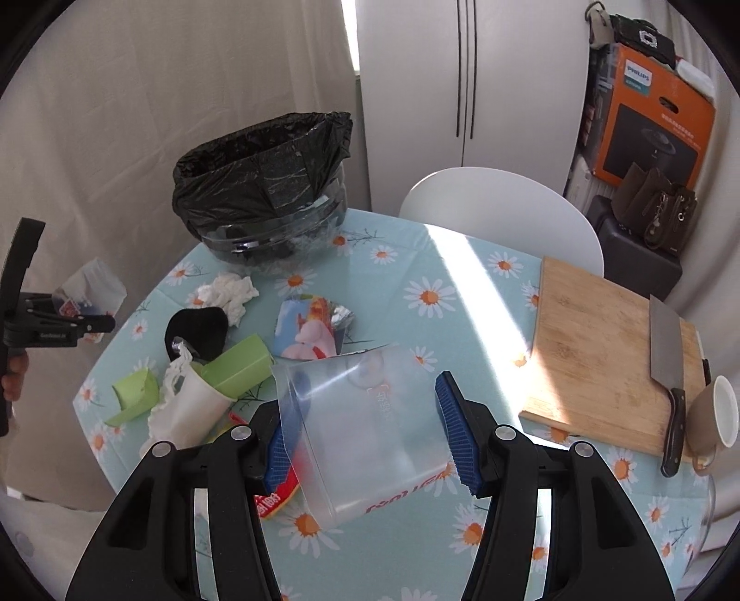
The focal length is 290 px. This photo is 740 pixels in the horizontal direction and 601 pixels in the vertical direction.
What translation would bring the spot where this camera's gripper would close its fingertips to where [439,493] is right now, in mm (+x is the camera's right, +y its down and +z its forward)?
(62, 128, 78)

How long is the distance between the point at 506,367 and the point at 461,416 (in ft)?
0.746

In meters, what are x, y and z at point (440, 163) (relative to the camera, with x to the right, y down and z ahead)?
(0.338, -0.681, 1.197)

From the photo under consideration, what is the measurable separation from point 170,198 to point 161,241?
11.3cm

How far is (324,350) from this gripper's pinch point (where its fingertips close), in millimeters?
165

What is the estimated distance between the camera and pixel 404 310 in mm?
338

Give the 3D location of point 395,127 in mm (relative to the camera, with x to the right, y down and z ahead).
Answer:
(125, -851, 1146)

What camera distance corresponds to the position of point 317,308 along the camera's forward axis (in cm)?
30.6

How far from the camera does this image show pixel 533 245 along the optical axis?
0.411m

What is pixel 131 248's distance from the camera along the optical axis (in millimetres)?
489

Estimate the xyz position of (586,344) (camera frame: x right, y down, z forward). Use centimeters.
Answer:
(25.8, 4.3, 26.2)

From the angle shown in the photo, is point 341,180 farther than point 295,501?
Yes

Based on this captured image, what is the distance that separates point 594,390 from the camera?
22.6cm

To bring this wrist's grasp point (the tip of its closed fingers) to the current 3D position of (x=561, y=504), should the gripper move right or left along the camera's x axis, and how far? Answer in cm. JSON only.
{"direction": "right", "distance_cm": 5.2}

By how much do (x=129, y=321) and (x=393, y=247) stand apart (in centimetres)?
47.1

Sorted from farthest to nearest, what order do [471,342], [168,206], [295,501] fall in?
1. [168,206]
2. [471,342]
3. [295,501]

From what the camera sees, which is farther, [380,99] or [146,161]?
[380,99]

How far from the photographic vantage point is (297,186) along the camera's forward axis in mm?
285

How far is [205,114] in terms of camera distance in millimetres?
524

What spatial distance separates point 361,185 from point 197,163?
3.947 feet

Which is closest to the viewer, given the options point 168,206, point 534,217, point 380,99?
point 534,217

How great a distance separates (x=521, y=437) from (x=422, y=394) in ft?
0.162

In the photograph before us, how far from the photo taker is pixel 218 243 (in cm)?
32.0

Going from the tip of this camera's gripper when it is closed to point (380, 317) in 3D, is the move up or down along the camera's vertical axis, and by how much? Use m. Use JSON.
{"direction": "up", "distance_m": 0.024}

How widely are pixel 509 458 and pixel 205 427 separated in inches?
10.80

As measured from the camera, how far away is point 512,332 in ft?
0.999

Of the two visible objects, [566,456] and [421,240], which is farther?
[421,240]
